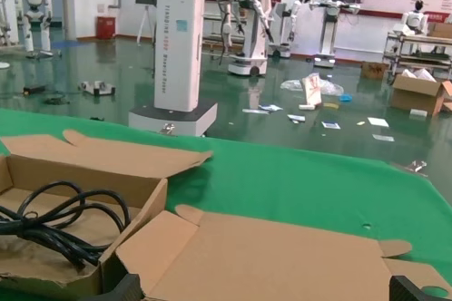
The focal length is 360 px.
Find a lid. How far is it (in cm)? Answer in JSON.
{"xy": [92, 152], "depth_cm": 64.5}
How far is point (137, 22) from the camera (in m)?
7.158
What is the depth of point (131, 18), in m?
7.169
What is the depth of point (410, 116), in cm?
428.3
